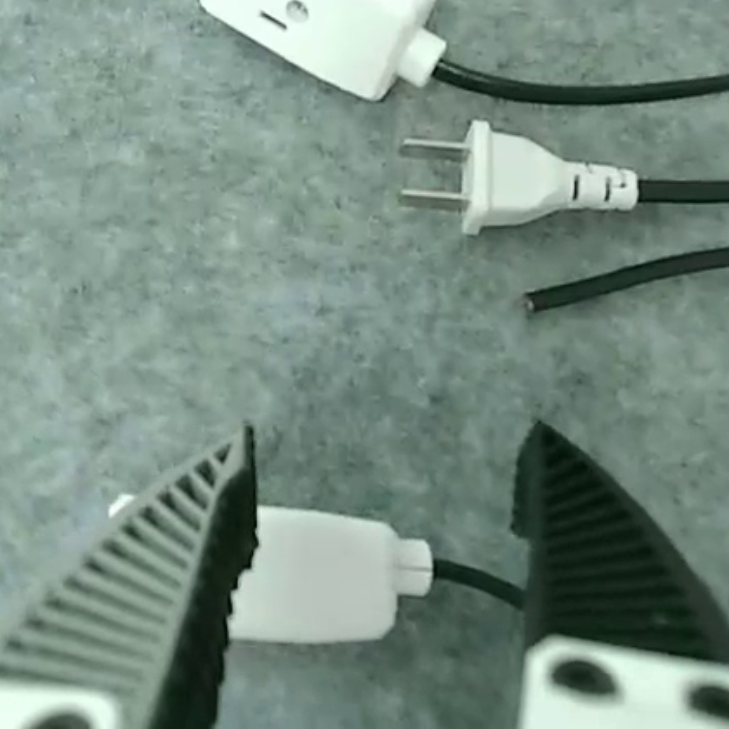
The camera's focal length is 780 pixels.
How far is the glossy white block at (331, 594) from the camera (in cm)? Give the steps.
Real size ≈ 2.0 cm
Edges: (326, 640), (340, 516)
Size in pixels = √((340 − 326)² + (640 − 516)²) = 125 px
Distance = focal length × real size / size in pixels = 780 × 2.0 / 125 = 12.5 cm
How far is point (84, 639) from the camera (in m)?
0.082
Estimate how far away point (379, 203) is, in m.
0.183
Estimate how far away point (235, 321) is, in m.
0.172
